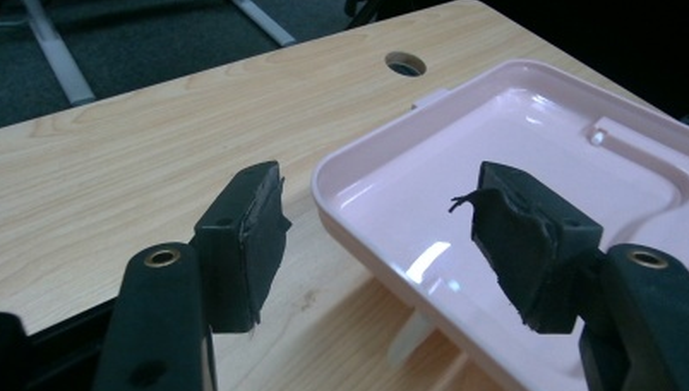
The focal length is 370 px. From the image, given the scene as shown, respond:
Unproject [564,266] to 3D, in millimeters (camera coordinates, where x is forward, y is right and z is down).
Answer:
(74, 45, 14)

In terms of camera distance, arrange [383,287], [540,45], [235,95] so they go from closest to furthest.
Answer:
[383,287], [235,95], [540,45]

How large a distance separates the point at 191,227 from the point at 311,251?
85 millimetres

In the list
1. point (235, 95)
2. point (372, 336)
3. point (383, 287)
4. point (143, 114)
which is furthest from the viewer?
point (235, 95)

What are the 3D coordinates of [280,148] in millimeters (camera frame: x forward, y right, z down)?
(318, -54, -40)

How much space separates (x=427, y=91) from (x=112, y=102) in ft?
0.995

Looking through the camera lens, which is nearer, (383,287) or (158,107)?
(383,287)

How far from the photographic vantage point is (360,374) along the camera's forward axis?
21.8 cm

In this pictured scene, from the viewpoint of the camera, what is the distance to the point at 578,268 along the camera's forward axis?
74 mm

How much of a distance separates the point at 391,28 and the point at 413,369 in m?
0.411

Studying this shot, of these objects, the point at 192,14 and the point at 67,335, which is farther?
the point at 192,14

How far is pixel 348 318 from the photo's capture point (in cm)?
23.8

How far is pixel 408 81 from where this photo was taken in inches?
16.20

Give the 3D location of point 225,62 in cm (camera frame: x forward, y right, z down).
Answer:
(142.0, -45.2, -50.4)

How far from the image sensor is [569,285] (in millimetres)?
75

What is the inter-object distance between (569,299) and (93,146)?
1.064 ft

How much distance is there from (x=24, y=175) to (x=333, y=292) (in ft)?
0.754

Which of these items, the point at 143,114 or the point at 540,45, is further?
the point at 540,45

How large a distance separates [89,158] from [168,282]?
0.272 m

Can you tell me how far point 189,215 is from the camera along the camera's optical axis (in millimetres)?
264

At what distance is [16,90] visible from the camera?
117.9 cm

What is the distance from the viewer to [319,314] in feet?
0.776

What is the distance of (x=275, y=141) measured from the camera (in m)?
0.321
